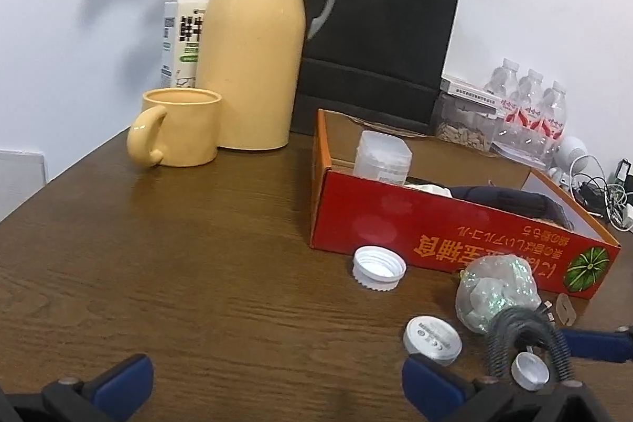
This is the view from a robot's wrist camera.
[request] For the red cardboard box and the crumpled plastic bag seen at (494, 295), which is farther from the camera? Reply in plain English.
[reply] The red cardboard box, it's more distant.
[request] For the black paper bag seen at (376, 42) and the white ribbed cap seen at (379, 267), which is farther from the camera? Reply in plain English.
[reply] The black paper bag, it's more distant.
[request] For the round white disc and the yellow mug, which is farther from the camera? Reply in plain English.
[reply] The yellow mug, it's more distant.
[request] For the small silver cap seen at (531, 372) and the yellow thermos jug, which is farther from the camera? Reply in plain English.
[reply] The yellow thermos jug, it's more distant.
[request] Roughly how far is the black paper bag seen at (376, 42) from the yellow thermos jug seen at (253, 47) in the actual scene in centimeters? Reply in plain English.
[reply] Around 22.9 cm, point to point.
